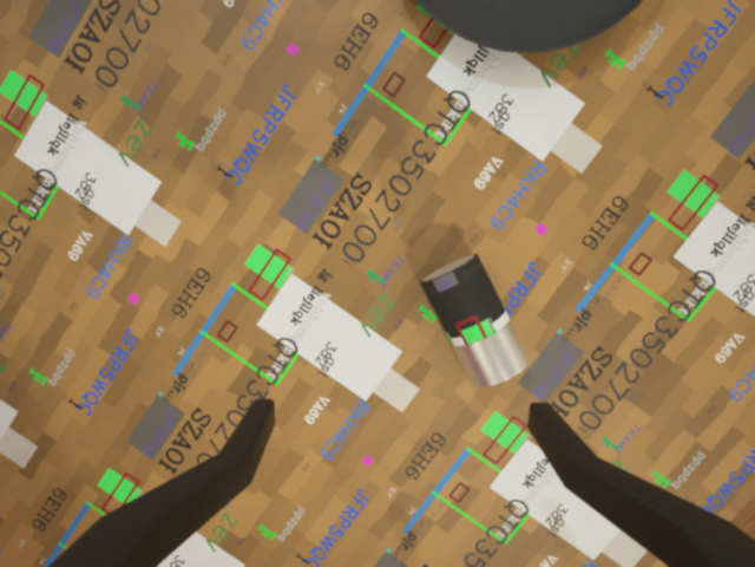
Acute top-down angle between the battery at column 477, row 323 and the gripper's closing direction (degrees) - 61°
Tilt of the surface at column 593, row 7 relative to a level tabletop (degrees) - 23°
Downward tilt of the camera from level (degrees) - 83°
